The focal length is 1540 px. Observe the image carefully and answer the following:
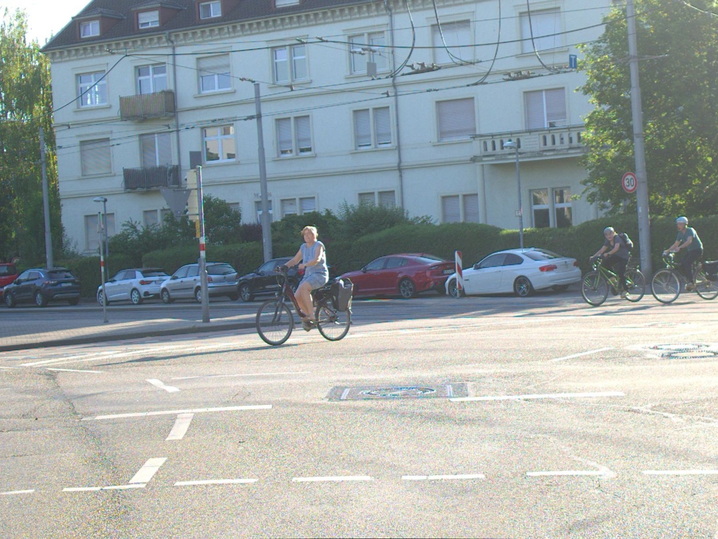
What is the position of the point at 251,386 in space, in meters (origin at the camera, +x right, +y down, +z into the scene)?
(-1.06, 1.14, 15.20)

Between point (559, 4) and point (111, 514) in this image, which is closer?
point (111, 514)

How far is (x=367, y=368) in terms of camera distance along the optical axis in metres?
17.0

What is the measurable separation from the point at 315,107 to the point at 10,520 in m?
66.4

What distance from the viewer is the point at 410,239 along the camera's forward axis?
5350cm

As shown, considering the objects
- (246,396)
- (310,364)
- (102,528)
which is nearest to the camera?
(102,528)

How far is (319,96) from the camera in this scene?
74.1m

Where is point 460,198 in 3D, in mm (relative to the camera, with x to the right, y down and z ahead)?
(4654, -3232, 70802)

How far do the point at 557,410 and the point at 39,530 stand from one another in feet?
17.5

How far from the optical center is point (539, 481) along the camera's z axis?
923cm

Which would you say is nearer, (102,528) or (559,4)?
(102,528)

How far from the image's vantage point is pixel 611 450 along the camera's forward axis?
1041cm

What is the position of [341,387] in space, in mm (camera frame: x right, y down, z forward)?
(-171, 1130, 14827)

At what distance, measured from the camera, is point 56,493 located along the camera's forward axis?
373 inches

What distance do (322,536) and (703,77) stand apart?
41.1 m

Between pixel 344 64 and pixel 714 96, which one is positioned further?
pixel 344 64

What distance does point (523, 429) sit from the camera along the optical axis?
11540 millimetres

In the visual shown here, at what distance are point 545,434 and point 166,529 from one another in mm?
3908

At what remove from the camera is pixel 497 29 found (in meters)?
69.3

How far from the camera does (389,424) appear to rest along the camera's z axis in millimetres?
12029

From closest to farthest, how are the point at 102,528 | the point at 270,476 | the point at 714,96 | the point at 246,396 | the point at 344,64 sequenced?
the point at 102,528 < the point at 270,476 < the point at 246,396 < the point at 714,96 < the point at 344,64

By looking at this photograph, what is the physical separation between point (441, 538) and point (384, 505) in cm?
93

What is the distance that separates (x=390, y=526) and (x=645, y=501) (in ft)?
4.83
